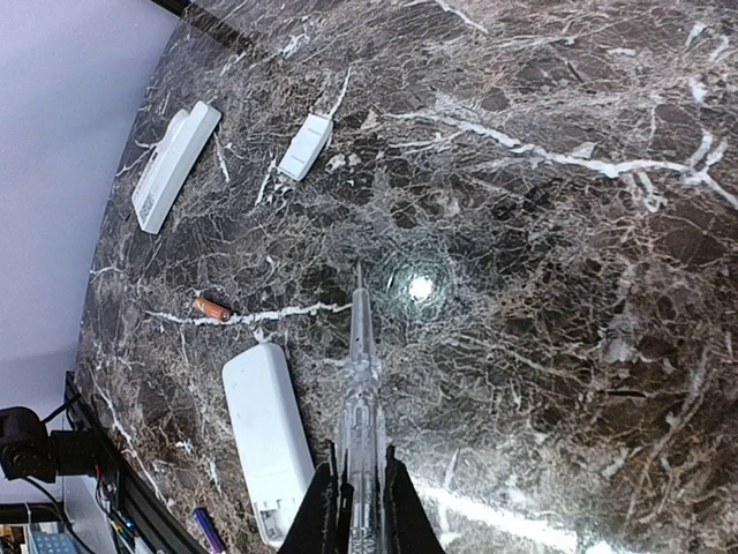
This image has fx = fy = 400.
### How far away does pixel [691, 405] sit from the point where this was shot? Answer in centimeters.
11.8 centimeters

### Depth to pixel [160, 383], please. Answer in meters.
0.342 meters

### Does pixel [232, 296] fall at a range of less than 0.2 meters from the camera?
No

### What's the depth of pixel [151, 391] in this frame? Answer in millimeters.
351 millimeters

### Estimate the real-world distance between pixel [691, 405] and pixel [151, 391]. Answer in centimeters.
42.3 centimeters

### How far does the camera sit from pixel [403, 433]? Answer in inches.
7.7 inches

